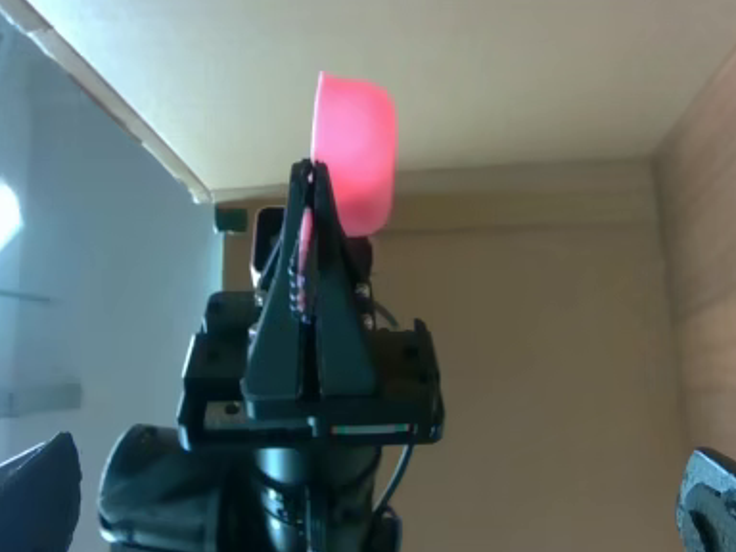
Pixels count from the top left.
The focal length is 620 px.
The approach depth from the fingertips to the pink scoop is about 18.9 centimetres.
Compared with the fingertips, the pink scoop sits off to the side by 1.2 centimetres to the left.
The gripper-frame vertical offset from the gripper line to the pink scoop comes out to 1.5 centimetres up.
